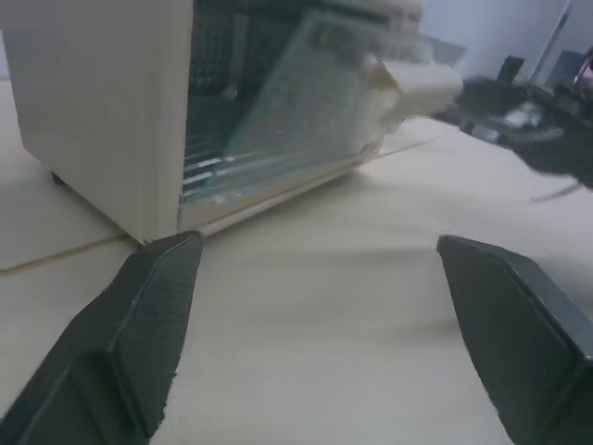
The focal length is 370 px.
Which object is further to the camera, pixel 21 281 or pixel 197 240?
pixel 21 281

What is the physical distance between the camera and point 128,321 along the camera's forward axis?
60 mm

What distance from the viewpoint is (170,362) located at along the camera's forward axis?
0.252ft

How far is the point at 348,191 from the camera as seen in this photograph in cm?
38.2

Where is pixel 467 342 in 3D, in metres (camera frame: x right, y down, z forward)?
(0.040, 0.028, 0.086)

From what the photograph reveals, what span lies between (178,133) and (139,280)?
12.8 cm

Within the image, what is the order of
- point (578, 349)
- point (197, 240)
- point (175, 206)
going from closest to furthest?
point (578, 349), point (197, 240), point (175, 206)

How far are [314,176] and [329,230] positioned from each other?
5.7 cm

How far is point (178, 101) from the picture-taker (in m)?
0.170

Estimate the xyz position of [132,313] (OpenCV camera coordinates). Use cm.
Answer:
(-2.8, 1.5, 6.1)

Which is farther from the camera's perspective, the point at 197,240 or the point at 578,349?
the point at 197,240

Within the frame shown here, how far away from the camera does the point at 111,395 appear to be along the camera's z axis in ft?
0.198

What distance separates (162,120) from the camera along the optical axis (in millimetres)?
172

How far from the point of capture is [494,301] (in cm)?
7.5

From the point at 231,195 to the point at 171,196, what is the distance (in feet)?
0.181

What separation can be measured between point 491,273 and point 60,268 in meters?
0.234

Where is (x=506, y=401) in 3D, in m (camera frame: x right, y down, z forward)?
(0.041, 0.035, 0.071)

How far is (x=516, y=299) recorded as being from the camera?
0.224ft

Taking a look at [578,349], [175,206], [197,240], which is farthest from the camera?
[175,206]

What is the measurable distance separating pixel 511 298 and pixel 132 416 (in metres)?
0.073

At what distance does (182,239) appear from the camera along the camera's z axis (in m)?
0.089

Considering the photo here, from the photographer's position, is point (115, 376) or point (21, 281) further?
point (21, 281)
